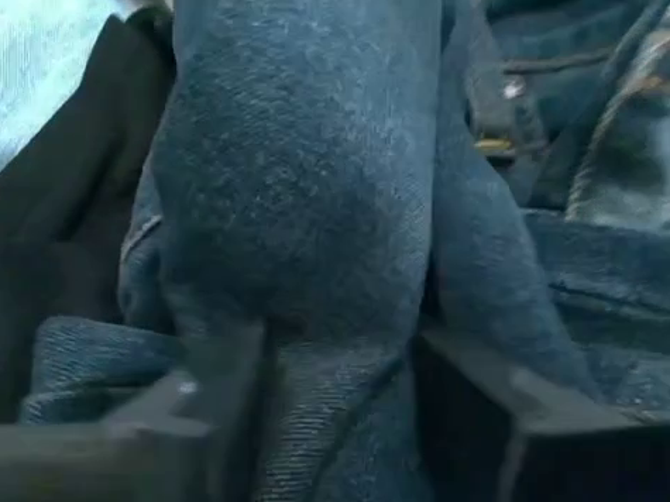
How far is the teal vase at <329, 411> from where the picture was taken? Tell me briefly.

There isn't a teal vase in this view.

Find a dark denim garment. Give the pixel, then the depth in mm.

<303, 279>, 89mm

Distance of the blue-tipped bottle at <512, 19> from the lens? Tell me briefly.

There isn't a blue-tipped bottle in this view.

